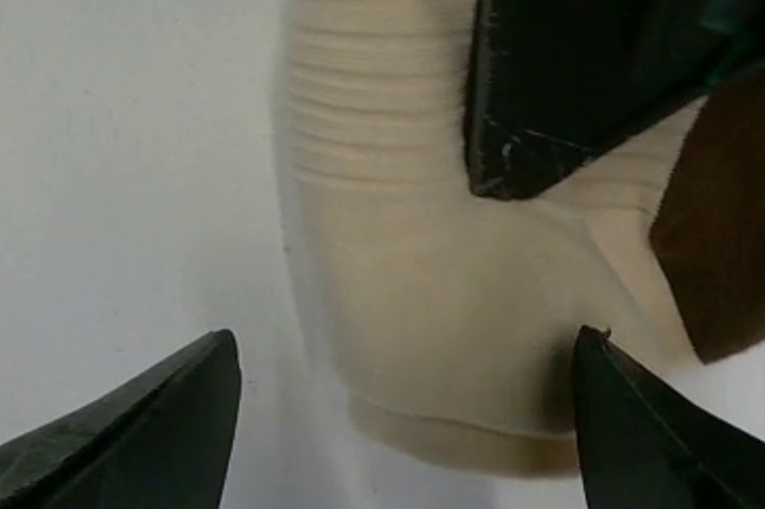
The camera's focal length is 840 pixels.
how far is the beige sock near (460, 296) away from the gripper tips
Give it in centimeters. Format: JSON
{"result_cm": 2}

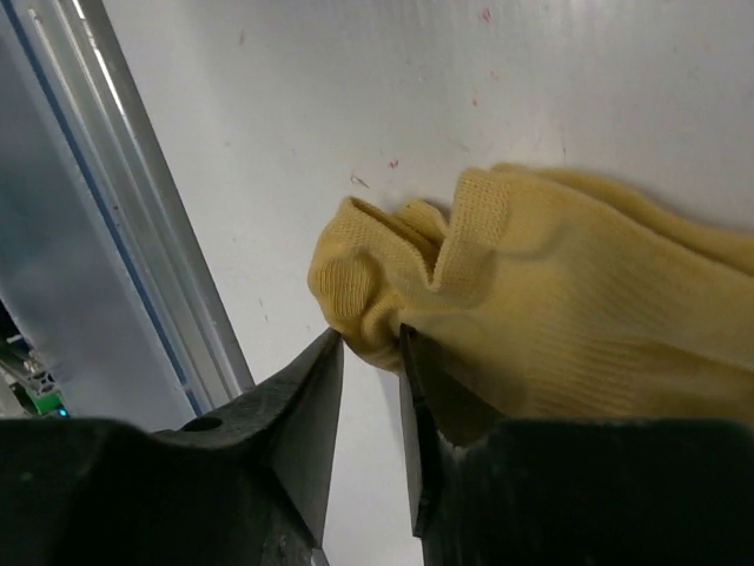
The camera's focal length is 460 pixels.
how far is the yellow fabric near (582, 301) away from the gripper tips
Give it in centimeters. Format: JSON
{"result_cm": 7}

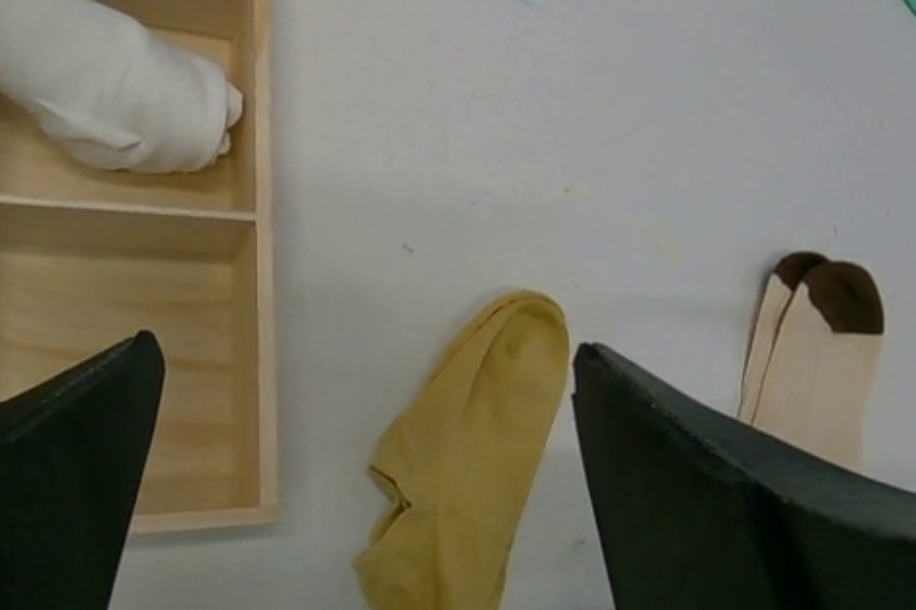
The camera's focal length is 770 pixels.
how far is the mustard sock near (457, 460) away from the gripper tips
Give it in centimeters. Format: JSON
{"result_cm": 20}

